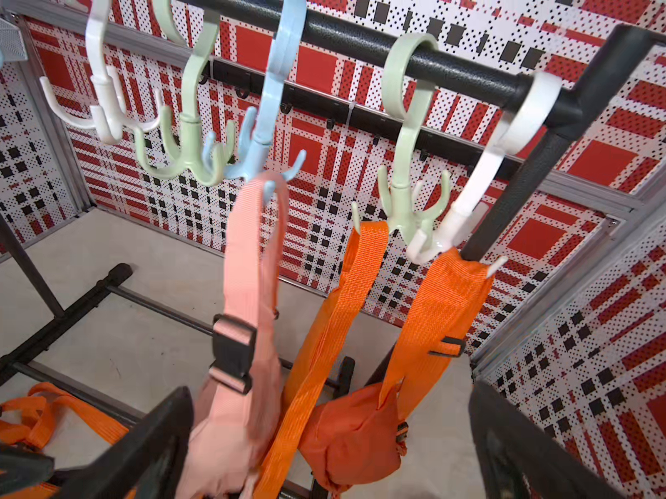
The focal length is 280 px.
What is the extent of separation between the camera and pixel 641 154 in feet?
1.388

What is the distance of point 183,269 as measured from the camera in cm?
71.7

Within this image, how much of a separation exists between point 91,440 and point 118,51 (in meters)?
0.664

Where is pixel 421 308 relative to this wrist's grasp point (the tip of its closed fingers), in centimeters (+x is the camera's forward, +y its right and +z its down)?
(13.5, 7.4, -0.4)

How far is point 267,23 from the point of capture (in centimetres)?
16.6

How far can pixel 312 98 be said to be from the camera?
0.463 meters

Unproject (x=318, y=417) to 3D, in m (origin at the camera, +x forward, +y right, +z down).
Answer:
(0.304, -0.016, 0.169)

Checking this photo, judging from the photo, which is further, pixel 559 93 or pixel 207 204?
pixel 207 204

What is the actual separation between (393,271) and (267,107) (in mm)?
567

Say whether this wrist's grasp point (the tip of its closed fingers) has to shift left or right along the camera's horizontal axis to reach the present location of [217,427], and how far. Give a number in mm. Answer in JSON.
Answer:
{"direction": "left", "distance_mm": 108}

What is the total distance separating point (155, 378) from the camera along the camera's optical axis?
0.525 m

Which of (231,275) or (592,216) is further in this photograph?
(592,216)

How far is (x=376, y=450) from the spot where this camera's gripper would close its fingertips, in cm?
27.9

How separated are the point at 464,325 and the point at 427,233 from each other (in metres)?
0.089

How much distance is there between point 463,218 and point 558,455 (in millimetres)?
156

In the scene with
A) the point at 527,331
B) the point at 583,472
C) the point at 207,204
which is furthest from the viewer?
the point at 207,204

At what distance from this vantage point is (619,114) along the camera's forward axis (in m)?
0.403

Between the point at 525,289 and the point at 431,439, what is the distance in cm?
35.0

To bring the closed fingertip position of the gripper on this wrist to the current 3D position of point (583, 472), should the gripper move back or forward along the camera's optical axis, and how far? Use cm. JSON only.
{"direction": "back", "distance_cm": 3.2}

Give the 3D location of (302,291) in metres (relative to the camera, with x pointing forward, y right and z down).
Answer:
(0.759, -0.082, 0.107)

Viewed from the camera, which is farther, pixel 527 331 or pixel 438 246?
pixel 527 331

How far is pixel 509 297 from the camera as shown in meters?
0.630

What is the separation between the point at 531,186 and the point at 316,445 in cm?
30.2

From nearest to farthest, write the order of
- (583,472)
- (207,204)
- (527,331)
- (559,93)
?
(583,472), (559,93), (527,331), (207,204)

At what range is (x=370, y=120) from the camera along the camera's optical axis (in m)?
0.458

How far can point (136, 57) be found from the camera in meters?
0.539

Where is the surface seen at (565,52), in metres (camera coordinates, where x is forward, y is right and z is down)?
(0.379, 0.310, -0.246)
